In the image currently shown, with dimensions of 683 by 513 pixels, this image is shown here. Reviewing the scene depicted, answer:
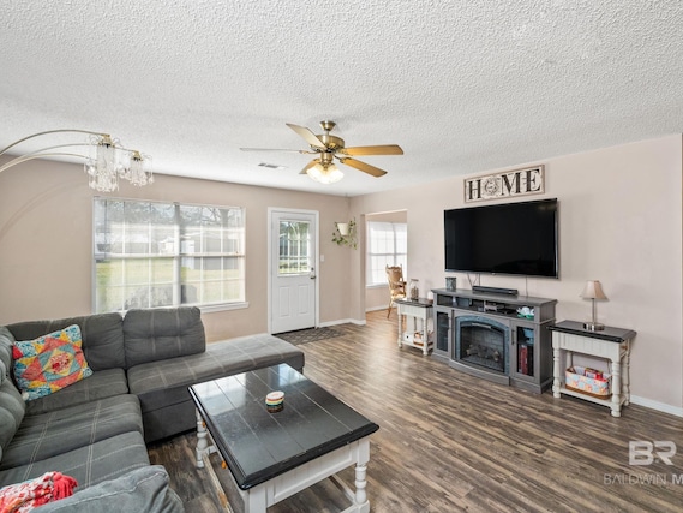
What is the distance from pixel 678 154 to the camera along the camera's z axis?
2712 millimetres

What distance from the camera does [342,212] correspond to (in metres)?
6.39

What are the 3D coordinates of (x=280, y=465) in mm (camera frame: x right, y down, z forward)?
(-266, 920, 1458)

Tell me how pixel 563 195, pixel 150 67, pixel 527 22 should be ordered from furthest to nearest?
pixel 563 195 > pixel 150 67 > pixel 527 22

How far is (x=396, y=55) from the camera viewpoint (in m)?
1.73

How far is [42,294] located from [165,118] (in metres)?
2.79

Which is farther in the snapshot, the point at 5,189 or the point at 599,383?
the point at 5,189

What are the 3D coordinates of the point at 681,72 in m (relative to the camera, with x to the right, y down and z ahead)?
(1.94, -1.05, 1.79)

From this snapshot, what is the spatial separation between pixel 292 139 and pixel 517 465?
122 inches

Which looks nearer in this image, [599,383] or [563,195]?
[599,383]

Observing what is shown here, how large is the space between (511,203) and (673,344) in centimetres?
193

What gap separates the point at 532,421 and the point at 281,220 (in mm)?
4448

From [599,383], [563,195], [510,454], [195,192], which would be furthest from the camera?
[195,192]

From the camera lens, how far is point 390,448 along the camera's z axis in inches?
93.4

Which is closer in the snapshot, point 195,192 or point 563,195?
point 563,195

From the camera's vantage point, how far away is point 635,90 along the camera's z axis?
79.2 inches

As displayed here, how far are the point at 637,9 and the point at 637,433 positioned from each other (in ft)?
9.51

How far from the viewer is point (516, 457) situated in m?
2.22

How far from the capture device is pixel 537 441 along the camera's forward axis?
2.39 metres

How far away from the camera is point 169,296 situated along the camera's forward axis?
4.69 metres

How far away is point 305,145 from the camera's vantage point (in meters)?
3.23

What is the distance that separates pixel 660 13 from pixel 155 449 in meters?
3.82

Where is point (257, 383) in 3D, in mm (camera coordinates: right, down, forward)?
(-590, 901, 2350)
